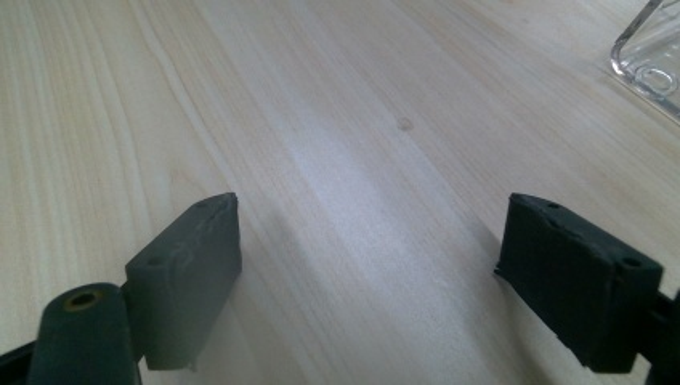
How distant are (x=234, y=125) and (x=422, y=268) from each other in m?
0.083

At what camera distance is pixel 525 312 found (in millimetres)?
97

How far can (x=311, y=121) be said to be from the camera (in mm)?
130

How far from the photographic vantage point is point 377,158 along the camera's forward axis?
0.400 feet

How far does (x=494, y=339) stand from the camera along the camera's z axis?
9.3cm

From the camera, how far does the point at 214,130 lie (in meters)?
0.128

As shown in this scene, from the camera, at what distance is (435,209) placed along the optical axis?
0.112 meters

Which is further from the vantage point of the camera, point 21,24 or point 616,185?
point 21,24

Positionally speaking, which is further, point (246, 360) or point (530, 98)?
point (530, 98)

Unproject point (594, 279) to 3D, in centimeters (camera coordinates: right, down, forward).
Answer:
(4.5, 1.6, 6.1)

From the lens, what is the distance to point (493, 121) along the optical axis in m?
0.130

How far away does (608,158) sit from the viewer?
0.121 m

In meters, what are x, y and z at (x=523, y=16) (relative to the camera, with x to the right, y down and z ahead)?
(0.085, -0.081, 0.159)

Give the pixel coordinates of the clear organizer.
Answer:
(653, 55)

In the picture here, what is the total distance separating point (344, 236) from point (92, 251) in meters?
0.078

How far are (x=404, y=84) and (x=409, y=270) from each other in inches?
2.98

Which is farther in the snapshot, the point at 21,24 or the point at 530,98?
the point at 21,24
